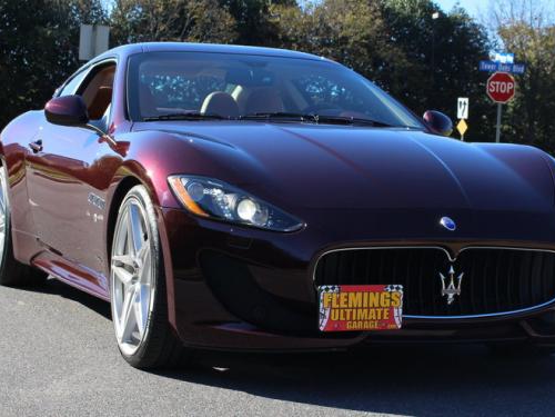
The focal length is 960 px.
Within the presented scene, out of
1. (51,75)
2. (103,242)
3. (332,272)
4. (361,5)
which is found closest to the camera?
(332,272)

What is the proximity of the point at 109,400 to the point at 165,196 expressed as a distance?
796mm

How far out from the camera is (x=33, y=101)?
40.7 metres

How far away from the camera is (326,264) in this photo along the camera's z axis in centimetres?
348

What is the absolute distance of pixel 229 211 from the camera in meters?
3.54

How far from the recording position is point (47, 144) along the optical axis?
5.43m

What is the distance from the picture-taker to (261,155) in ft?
12.6

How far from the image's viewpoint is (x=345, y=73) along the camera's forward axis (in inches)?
214

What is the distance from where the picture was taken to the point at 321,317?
11.4 ft

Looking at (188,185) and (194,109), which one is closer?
(188,185)

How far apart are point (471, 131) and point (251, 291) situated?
51.0m

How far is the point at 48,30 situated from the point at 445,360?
3636 cm

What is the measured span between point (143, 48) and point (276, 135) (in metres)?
1.34

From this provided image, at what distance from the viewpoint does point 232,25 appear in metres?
43.1

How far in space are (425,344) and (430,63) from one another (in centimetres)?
5295

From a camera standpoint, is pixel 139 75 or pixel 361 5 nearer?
pixel 139 75

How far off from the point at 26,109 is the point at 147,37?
5913mm

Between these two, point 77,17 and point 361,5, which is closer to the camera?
point 77,17

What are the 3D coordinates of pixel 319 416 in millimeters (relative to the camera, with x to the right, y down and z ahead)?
(148, 736, 3392)

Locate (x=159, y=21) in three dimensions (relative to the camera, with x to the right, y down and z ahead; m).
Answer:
(-4.99, -7.87, 40.51)

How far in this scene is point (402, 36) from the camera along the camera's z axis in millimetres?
55056

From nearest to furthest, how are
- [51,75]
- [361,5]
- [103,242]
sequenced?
[103,242]
[51,75]
[361,5]

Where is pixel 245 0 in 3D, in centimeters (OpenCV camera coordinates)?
(-161, -1056, 4870)
